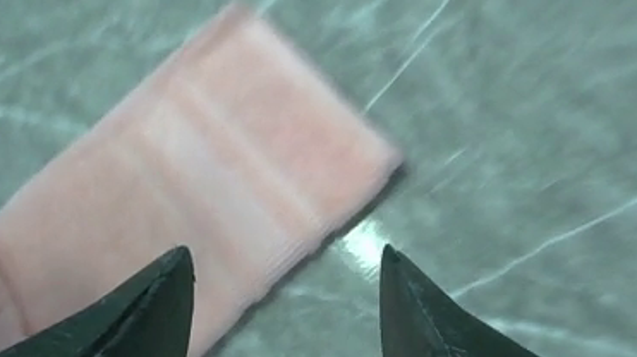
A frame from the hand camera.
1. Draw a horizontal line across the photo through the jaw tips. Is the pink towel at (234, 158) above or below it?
above
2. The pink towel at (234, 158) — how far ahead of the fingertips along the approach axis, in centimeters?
21.9
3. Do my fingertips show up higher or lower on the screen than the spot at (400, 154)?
lower
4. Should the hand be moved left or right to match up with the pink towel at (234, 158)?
left
